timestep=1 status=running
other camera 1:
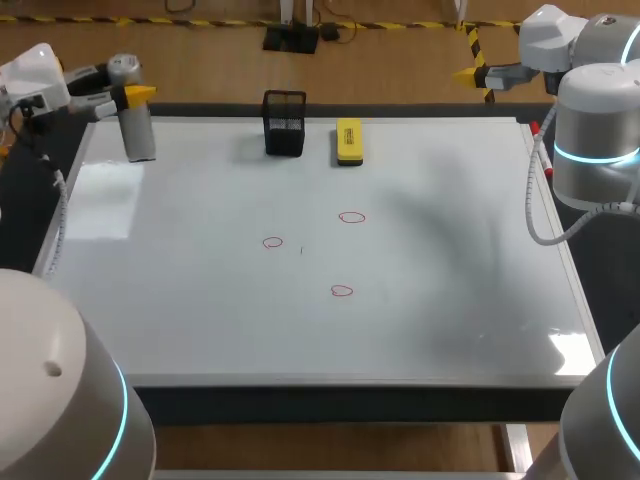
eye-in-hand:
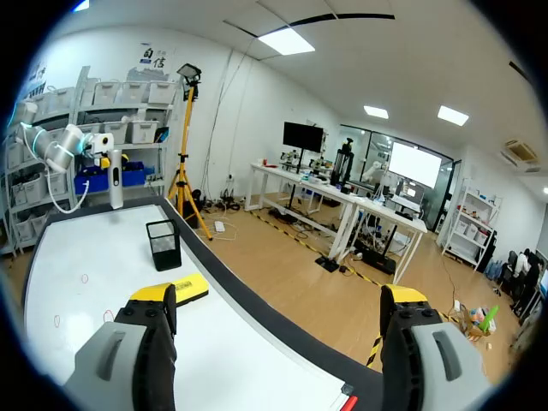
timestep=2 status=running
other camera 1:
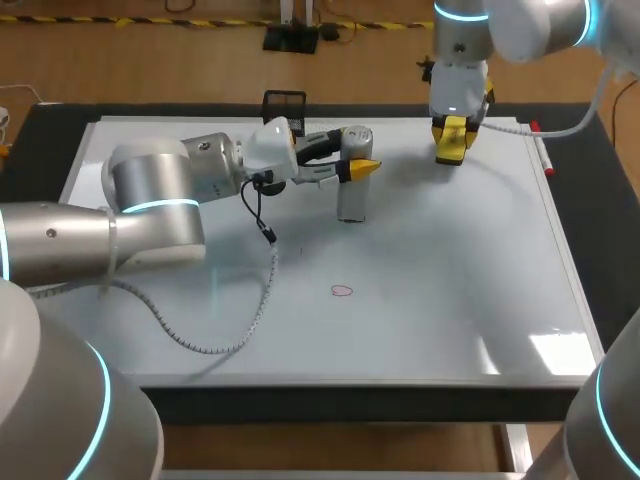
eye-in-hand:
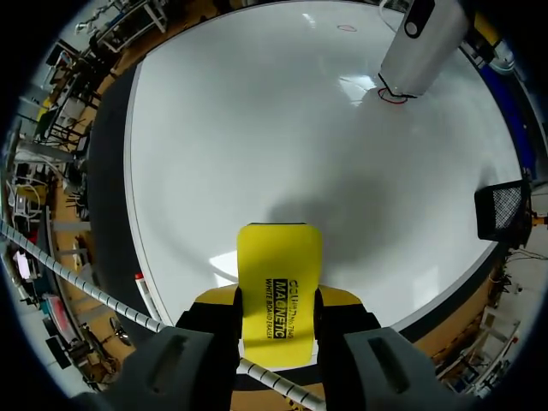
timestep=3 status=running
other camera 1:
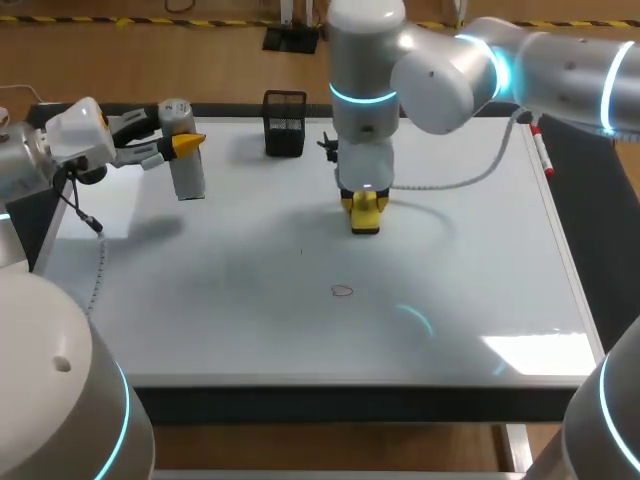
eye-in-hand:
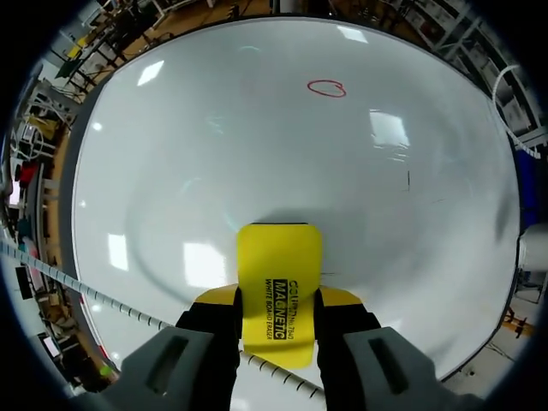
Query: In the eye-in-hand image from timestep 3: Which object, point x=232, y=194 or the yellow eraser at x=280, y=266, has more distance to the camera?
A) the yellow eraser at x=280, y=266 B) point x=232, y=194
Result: B
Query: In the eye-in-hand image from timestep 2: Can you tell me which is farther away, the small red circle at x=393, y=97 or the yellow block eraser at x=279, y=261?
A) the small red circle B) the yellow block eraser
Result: A
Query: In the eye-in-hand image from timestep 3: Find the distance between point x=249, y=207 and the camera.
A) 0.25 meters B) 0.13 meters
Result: B
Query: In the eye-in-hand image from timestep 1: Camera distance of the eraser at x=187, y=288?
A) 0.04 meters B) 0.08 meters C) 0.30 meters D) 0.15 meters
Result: C
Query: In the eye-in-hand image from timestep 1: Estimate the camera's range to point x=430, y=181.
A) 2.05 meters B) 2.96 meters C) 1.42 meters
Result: C
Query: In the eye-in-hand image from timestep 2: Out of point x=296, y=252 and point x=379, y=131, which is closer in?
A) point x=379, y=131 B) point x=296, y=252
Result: B
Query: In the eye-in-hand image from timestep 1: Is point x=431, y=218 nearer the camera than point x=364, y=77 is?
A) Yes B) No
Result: B
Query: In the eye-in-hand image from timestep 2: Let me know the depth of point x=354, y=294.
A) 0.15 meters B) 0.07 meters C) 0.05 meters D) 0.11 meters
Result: A
